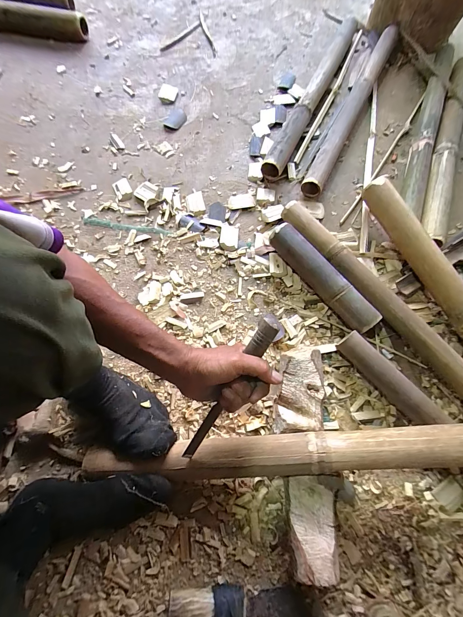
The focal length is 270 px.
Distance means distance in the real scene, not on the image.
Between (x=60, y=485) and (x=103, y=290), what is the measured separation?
333 mm

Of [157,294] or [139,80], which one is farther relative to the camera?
[139,80]

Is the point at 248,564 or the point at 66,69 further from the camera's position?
the point at 66,69

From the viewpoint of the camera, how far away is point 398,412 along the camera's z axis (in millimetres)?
500

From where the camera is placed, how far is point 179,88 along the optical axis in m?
0.764

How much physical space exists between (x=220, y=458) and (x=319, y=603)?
27.5 centimetres

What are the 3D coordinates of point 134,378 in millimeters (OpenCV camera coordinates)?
(-185, 133, 518)

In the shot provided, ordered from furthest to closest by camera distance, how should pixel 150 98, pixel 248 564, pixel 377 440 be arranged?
pixel 150 98
pixel 248 564
pixel 377 440

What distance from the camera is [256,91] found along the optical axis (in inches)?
29.99

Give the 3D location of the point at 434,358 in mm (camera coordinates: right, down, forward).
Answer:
(367, 91, 493)

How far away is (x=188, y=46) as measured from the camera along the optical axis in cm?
80.7

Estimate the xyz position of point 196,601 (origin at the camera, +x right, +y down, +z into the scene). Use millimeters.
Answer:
(-49, 417, 387)

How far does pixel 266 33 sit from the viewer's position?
834 millimetres

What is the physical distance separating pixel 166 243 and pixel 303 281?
30.9 centimetres

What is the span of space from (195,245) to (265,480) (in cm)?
47.7

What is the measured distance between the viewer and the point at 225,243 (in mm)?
597

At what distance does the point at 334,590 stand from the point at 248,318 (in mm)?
457

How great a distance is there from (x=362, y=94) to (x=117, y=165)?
0.646 m

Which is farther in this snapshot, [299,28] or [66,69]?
[299,28]

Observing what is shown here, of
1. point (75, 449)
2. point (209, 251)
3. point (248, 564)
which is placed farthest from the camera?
point (209, 251)

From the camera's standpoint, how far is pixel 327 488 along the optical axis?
415 mm

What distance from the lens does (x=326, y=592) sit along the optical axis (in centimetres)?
42.2

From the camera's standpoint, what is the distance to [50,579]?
41.7 centimetres
